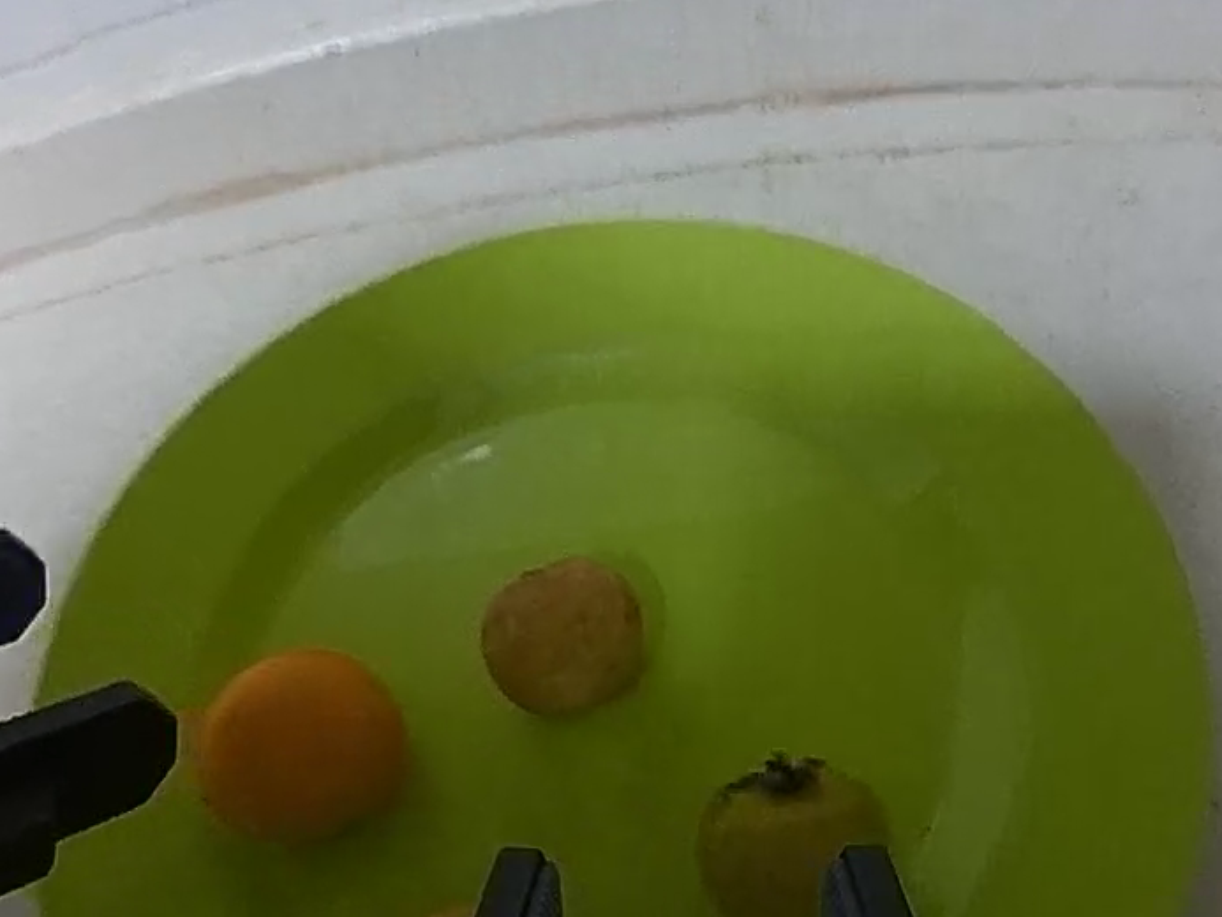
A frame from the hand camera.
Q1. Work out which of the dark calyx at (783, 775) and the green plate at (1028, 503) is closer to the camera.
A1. dark calyx

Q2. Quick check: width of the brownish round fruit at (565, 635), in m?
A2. 0.029

